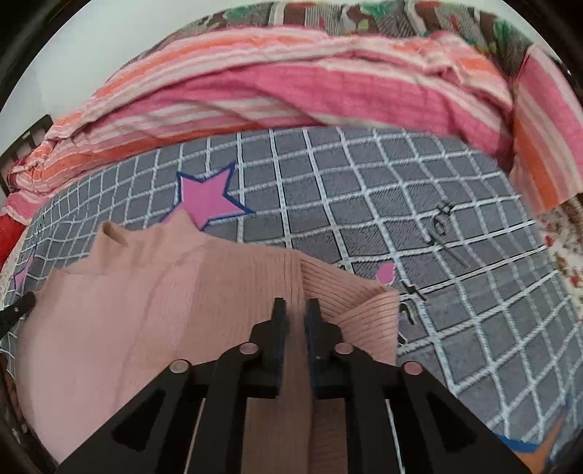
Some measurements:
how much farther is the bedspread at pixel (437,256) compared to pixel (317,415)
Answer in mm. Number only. 82
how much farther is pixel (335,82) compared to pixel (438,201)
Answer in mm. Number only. 38
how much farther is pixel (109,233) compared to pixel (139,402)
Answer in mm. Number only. 142
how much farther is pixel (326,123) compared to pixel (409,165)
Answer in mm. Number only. 49
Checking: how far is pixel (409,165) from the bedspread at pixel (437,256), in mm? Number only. 116
